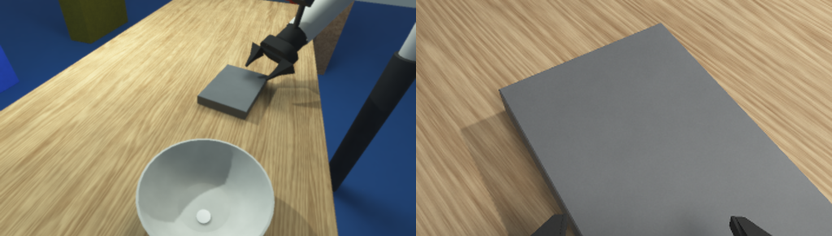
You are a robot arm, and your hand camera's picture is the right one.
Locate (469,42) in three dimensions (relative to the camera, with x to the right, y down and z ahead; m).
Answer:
(-0.110, -0.053, 0.282)

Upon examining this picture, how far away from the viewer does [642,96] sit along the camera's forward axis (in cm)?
23.0

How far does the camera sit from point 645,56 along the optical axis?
0.25 m

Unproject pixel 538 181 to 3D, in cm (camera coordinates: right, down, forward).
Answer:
(-4.9, 3.6, 21.9)

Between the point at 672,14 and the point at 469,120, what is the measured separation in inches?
6.54

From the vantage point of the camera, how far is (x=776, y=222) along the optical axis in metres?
0.19

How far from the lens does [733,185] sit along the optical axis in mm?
198

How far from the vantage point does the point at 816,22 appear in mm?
306

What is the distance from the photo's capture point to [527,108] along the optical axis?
222 millimetres

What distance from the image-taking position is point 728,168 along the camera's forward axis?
0.20 metres

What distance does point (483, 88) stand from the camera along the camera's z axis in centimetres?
25.8

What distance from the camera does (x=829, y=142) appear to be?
0.24 m

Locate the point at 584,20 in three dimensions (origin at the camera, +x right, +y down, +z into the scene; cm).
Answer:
(-2.9, -7.1, 30.0)
